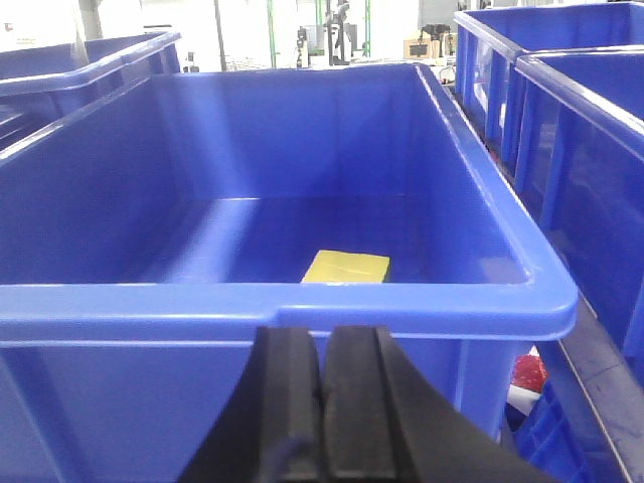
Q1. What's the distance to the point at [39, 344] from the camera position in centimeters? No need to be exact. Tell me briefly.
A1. The depth at the point at [39, 344] is 20 centimetres.

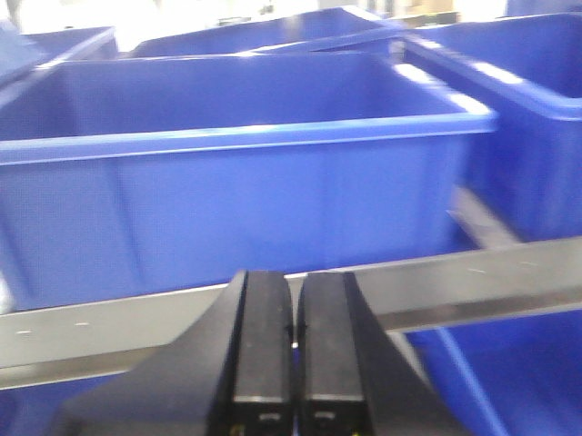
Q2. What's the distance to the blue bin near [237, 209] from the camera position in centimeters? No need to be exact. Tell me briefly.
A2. The depth at the blue bin near [237, 209] is 41 centimetres.

